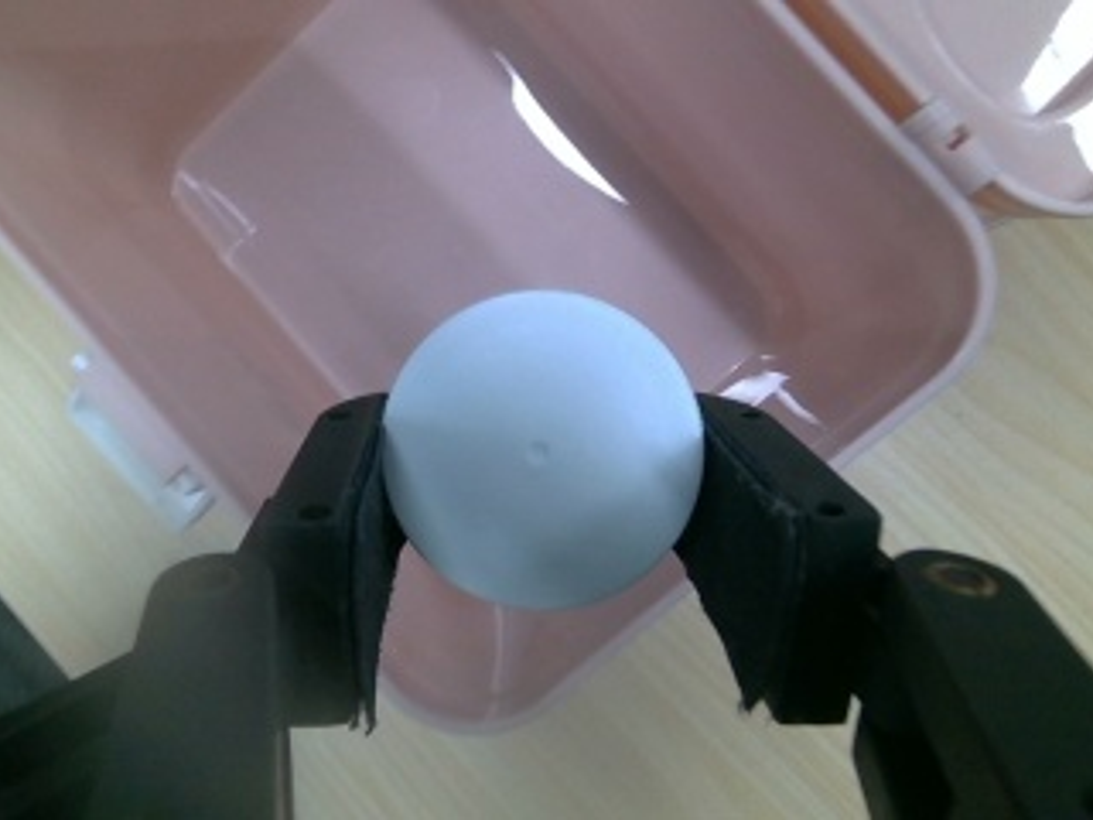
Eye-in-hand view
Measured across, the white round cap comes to 1.4 inches.
